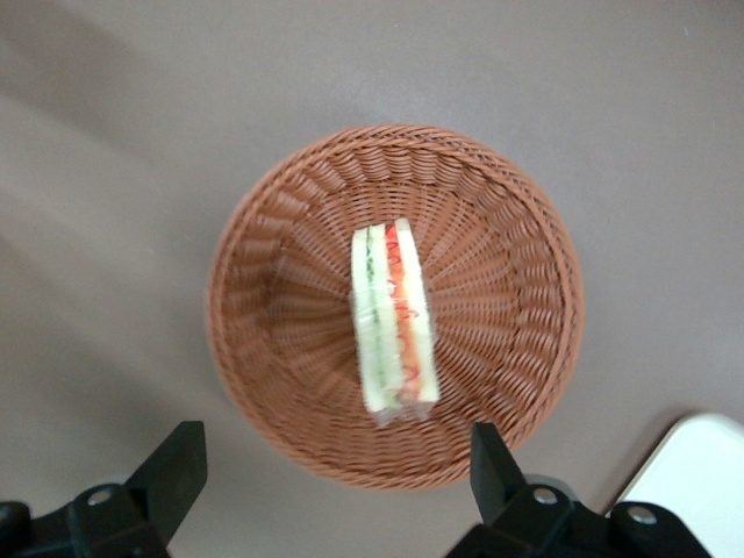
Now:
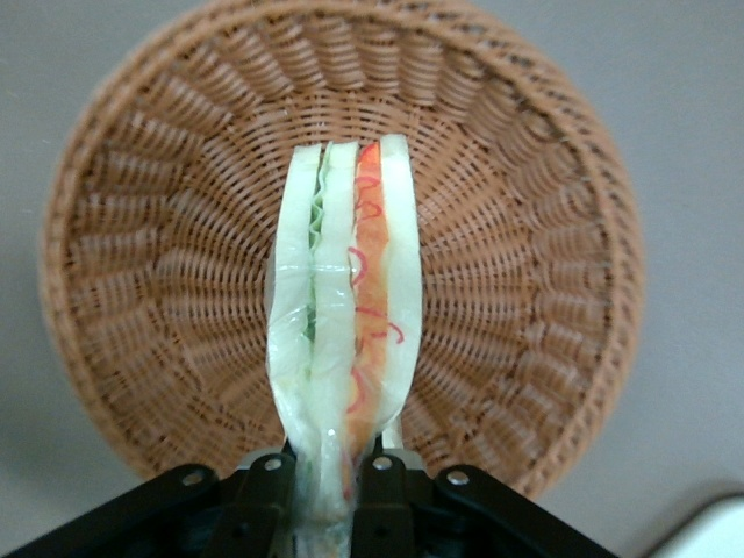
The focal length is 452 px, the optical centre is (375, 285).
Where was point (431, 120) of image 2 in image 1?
[434, 191]
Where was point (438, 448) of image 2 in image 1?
[470, 407]
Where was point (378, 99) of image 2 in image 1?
[399, 183]
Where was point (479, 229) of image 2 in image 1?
[475, 254]
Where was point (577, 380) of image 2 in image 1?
[552, 342]
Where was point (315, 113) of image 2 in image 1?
[361, 197]
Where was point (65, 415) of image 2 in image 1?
[207, 423]
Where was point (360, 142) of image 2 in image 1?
[392, 211]
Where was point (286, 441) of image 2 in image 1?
on the gripper
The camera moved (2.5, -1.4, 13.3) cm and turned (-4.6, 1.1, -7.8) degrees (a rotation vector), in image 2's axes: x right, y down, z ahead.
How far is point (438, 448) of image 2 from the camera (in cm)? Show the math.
In image 1: (470, 407)
Lens distortion: small
Corrected for the turn = (470, 407) rotated by (4.6, -1.1, 7.8) degrees = (445, 379)
Shift in y = 379 - 448 = -69 px
Pixels from centre = 379 - 285 = 94 px
Depth = (focal length · move down - pixels from centre · move ahead) / shift = (452 · (-1.4) - 94 · 13.3) / (-69) = (-632.8 - 1250.2) / (-69) = -1883 / (-69) = 27.3 cm
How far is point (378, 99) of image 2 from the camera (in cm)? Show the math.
In image 1: (399, 183)
Lens distortion: small
Corrected for the turn = (399, 183) rotated by (4.6, -1.1, 7.8) degrees = (407, 148)
Shift in y = 148 - 99 = 49 px
Pixels from centre = 148 - 285 = -137 px
Depth = (focal length · move down - pixels from centre · move ahead) / shift = (452 · (-1.4) - (-137) · 13.3) / 49 = (-632.8 - (-1822.1)) / 49 = 1189.3 / 49 = 24.3 cm
